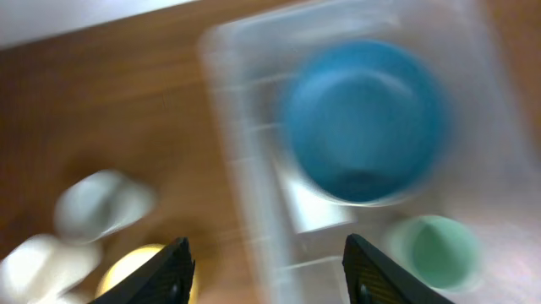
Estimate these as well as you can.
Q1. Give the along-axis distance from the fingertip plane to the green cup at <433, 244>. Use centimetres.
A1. 16.9 centimetres

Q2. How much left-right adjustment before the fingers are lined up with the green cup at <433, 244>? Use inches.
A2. 7.5 inches right

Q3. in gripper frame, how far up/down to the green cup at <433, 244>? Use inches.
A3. 6.5 inches down

